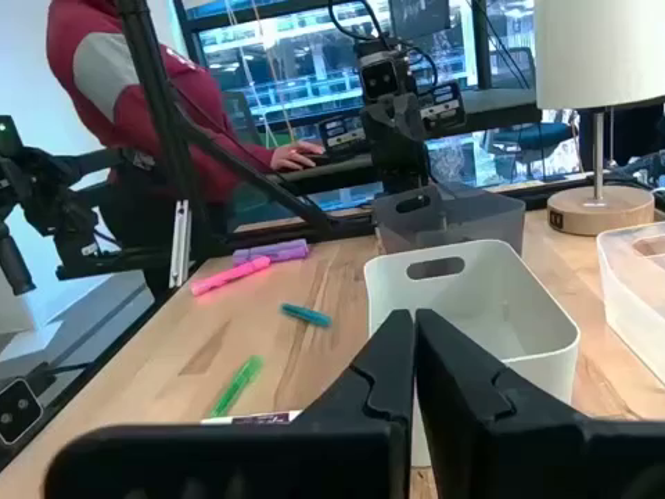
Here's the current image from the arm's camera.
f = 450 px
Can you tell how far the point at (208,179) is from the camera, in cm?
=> around 81.2 centimeters
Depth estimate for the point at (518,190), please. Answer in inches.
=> around 30.3 inches
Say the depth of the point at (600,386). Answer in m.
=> around 0.326 meters
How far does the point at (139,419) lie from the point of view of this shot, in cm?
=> around 41.8 centimeters
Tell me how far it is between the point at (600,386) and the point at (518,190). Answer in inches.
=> around 19.9 inches
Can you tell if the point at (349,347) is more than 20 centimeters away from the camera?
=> yep
